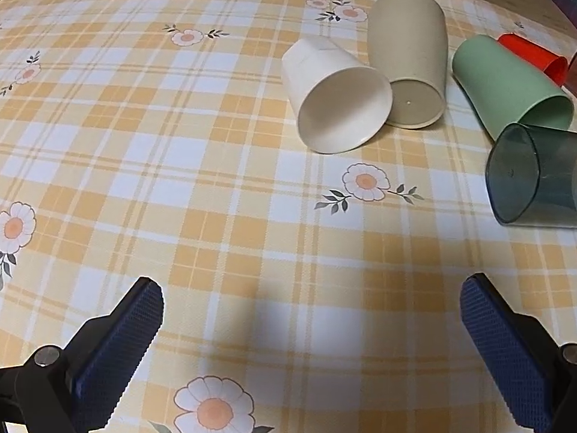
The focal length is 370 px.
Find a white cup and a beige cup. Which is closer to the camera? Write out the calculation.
White cup: pixel (340, 98), depth ≈ 23.0 cm
Beige cup: pixel (407, 23), depth ≈ 26.2 cm
Comparison: 23.0 < 26.2
Closer to the camera: white cup
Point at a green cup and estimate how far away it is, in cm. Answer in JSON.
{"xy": [507, 91], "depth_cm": 24.2}
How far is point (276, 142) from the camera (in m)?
0.252
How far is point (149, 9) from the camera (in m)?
0.354
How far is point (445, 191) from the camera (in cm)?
24.3
